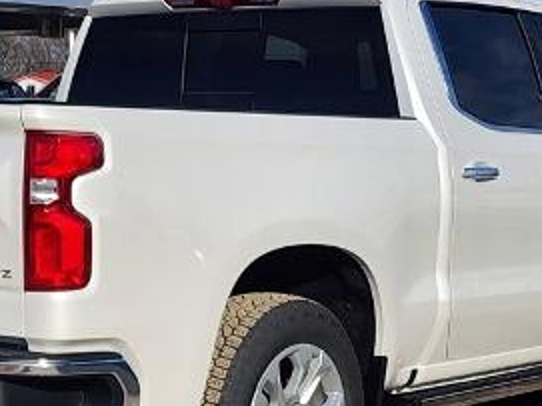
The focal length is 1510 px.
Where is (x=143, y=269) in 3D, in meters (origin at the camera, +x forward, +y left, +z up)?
(4.74, 0.40, -0.21)

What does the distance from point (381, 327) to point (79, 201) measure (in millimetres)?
1658

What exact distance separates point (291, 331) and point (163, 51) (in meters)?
2.10

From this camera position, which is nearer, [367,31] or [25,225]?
[25,225]

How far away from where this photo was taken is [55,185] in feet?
14.8

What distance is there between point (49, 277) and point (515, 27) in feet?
10.1

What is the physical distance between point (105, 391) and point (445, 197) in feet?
6.23

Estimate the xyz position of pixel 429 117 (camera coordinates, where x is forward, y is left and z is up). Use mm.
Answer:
(6083, -627, 340)

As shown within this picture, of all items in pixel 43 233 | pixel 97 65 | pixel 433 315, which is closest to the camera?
pixel 43 233

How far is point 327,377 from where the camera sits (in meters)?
5.53

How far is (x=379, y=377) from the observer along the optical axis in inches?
232

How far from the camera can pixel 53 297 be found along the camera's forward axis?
4.55 metres

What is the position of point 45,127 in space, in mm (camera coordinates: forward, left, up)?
(4497, 672, 226)

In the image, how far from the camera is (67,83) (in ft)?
23.9

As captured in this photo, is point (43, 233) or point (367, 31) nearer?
point (43, 233)

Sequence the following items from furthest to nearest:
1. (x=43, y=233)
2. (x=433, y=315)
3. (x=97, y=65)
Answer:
(x=97, y=65), (x=433, y=315), (x=43, y=233)

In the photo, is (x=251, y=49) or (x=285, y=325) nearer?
(x=285, y=325)

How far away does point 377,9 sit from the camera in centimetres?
633

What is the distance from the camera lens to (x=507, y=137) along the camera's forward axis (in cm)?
643

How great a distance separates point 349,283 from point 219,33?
61.1 inches

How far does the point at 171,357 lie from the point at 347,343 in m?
0.95

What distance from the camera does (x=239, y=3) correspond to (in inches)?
264

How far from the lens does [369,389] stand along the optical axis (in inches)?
234
